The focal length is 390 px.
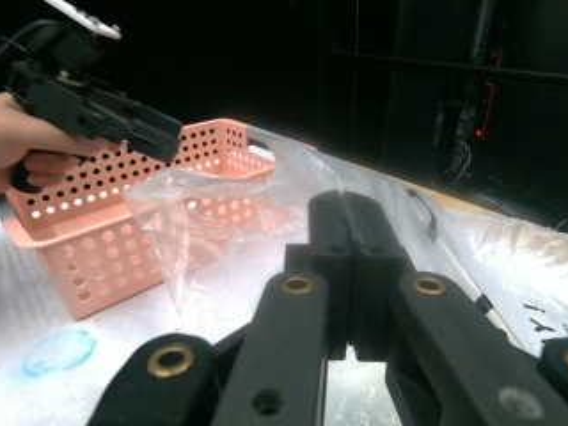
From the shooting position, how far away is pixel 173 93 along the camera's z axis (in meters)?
1.161

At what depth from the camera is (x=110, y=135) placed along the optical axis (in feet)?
1.020

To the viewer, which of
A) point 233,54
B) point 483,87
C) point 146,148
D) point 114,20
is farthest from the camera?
point 483,87

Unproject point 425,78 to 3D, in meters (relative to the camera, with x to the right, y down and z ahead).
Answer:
(0.591, -0.561, 1.574)

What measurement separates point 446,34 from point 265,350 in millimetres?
1743

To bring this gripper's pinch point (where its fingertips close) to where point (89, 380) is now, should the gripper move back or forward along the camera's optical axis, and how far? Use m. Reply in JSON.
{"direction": "forward", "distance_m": 0.167}

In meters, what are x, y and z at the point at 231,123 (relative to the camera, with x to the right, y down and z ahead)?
(-0.075, -0.129, 0.562)

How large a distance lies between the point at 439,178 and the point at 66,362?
1911 millimetres

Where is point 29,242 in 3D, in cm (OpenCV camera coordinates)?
(-18.2, 2.1, 28.8)

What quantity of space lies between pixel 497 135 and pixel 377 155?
0.728 metres

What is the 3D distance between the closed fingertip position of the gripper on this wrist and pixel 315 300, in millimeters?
45

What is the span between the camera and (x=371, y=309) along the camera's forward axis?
82mm

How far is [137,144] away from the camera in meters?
0.326

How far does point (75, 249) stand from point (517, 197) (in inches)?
78.54

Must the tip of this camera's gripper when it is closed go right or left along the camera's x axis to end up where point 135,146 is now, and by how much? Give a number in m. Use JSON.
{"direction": "left", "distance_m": 0.139}

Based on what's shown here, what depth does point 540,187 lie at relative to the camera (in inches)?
66.59

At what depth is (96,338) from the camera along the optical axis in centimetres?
31.4

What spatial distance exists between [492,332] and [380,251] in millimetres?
29

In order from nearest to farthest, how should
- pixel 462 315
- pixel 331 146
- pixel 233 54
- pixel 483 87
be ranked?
pixel 462 315
pixel 233 54
pixel 331 146
pixel 483 87

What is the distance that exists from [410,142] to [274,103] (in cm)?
66.2

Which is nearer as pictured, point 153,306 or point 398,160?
point 153,306

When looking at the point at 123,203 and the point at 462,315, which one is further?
the point at 123,203

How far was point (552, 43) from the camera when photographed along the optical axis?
1.599 metres

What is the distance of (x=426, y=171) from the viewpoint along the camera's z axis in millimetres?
1814

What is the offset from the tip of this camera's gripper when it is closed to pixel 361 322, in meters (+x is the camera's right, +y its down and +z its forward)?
(0.000, 0.017, -0.028)

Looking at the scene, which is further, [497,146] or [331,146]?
[497,146]

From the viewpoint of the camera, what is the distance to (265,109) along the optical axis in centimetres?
138.3
